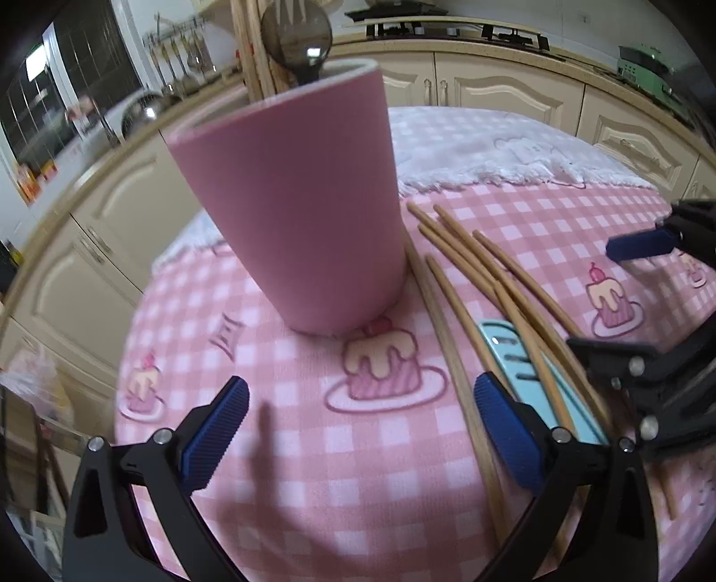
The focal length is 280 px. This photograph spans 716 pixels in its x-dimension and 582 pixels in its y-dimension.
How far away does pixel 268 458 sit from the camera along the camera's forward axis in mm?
106

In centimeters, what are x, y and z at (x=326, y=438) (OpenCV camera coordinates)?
(-1.5, 6.0, 10.9)

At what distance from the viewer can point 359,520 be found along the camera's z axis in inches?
3.38

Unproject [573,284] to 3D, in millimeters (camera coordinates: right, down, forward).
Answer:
(125, -9, 127)

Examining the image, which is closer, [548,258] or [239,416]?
[239,416]

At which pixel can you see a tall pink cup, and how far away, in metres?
(295, 205), 0.075 metres

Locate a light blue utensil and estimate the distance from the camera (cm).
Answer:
(527, 371), 10.6 cm

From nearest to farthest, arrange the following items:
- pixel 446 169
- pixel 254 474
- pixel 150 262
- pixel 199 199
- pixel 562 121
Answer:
pixel 199 199
pixel 254 474
pixel 446 169
pixel 562 121
pixel 150 262

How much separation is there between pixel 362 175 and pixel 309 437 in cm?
10.6

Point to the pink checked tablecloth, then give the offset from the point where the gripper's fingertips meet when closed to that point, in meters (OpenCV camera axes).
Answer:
[313,471], offset (-0.020, 0.039, -0.030)

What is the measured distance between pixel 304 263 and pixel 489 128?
283 mm

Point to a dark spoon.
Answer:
(298, 40)

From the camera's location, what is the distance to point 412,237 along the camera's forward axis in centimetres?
16.6

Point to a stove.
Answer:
(447, 27)

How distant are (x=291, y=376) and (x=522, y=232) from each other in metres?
0.163

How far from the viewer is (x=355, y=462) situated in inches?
3.98

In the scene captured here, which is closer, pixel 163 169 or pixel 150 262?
pixel 163 169

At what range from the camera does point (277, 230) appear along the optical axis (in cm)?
8.2

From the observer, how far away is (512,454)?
7.2cm

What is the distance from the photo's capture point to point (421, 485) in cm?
9.1

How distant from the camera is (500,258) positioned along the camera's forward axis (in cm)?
14.4

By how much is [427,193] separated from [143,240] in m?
1.034
